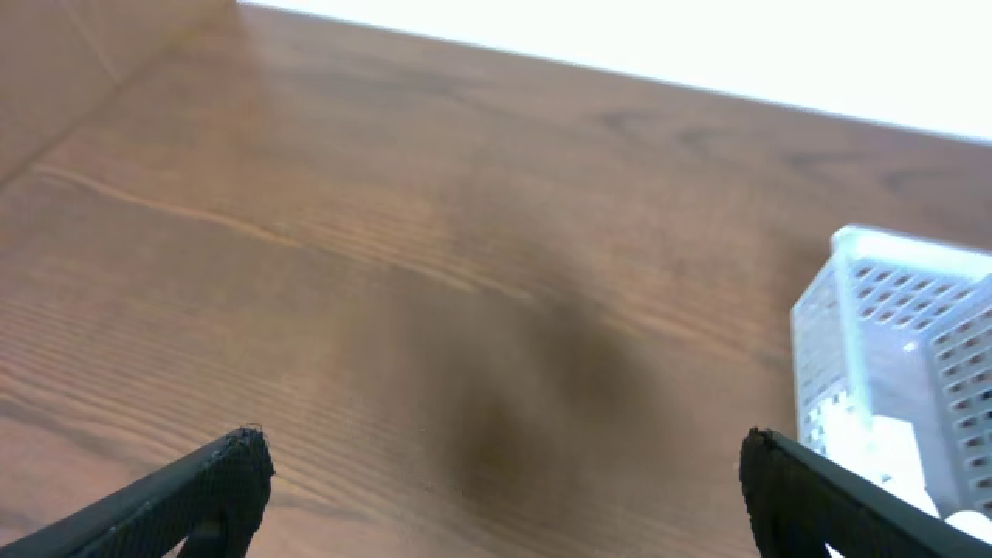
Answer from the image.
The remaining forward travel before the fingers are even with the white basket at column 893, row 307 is 0.259 metres.
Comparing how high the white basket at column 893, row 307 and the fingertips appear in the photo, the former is higher.
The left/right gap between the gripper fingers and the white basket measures 0.297 metres to the right.
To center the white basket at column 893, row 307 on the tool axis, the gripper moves 0.297 metres to the right and 0.113 metres down.
